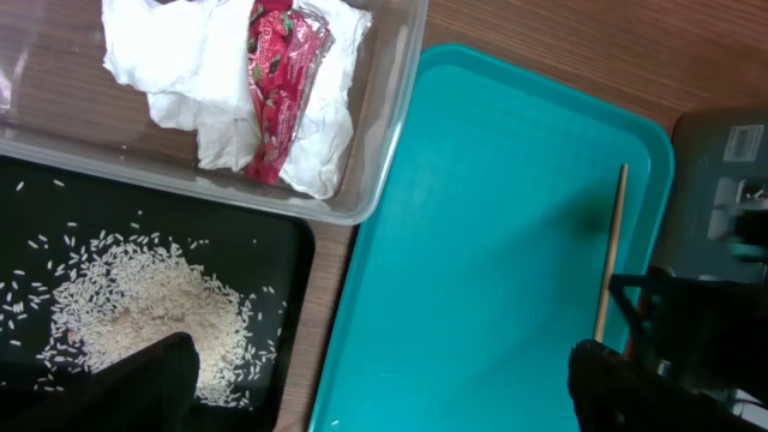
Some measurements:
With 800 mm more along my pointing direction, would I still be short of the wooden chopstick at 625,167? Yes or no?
No.
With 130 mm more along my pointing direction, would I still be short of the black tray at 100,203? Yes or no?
Yes.
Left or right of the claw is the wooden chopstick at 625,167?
Right.
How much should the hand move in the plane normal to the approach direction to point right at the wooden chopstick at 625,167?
Right: 249 mm; down: 57 mm.
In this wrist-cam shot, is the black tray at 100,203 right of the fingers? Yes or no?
No.
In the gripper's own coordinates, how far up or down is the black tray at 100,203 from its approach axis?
Down: 48 mm.
